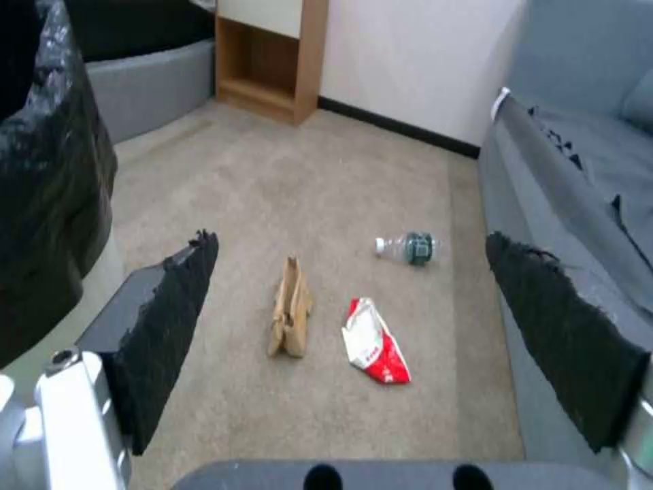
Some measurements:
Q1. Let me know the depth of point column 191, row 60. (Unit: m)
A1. Approx. 1.31 m.

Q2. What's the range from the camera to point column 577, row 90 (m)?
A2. Approx. 1.23 m.

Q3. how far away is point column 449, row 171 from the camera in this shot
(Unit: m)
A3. Approx. 1.41 m.

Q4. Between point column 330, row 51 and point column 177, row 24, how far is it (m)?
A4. Approx. 0.69 m.

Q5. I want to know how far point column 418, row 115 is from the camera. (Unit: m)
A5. Approx. 1.60 m.

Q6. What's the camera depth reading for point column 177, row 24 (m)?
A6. Approx. 1.25 m.

